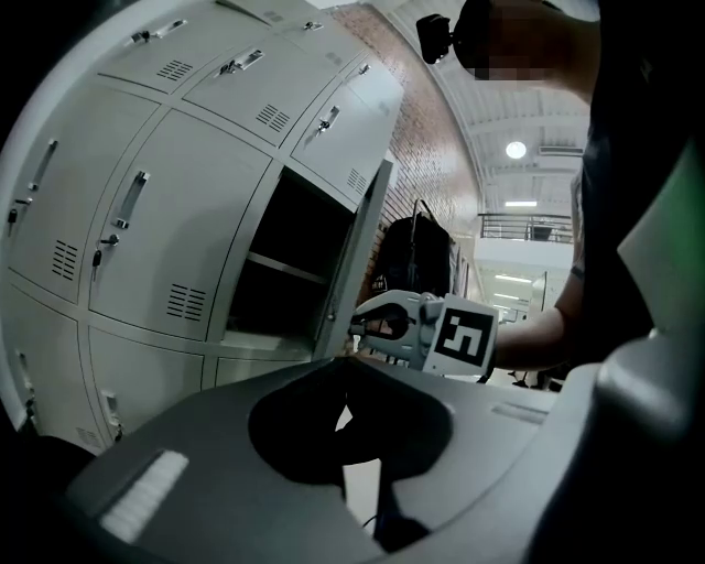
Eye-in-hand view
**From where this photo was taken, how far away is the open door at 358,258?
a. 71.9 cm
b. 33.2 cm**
b.

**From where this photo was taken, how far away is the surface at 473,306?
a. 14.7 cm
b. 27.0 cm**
a.

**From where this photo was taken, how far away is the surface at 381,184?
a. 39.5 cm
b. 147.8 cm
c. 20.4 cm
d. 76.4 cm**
a.

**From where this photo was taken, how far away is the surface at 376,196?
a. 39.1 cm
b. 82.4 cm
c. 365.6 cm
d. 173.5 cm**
a.

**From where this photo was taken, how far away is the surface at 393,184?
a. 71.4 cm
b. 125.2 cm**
b.

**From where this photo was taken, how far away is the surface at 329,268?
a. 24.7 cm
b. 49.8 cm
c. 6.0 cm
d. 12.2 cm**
b.

